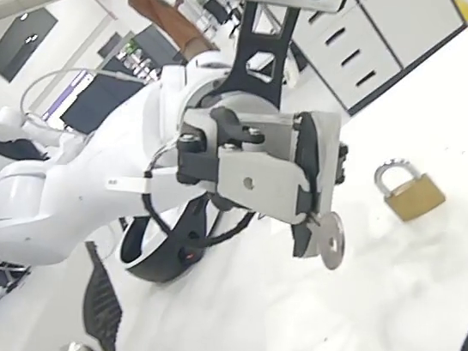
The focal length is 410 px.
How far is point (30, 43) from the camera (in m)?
4.955
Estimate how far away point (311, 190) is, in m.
0.156
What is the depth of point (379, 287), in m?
0.342
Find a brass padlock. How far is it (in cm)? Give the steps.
Position in the image: (416, 197)
Edge pixels: (388, 204), (423, 174)
Apparent size = √((423 − 388)² + (204 − 174)²) = 46 px
Real size ≈ 3.8 cm
Distance = focal length × real size / apparent size = 410 × 3.8 / 46 = 33.9 cm
